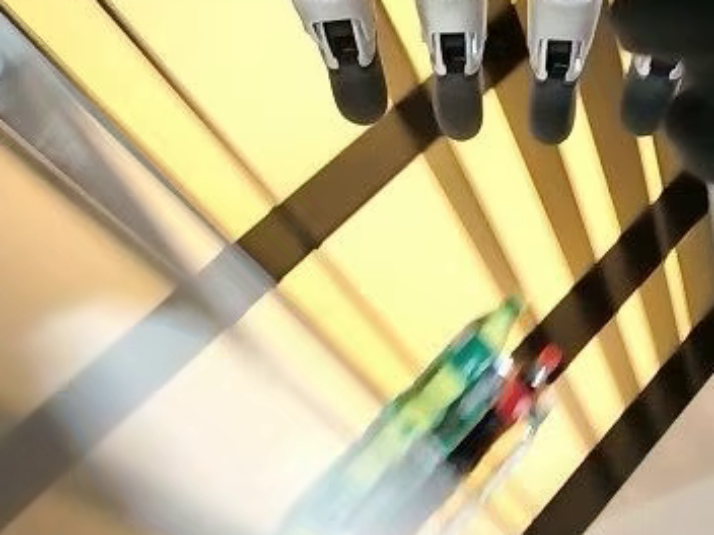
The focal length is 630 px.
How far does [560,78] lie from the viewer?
0.546ft

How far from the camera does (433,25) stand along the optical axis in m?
0.157

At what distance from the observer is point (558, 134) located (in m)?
0.187

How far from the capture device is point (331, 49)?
0.153 meters
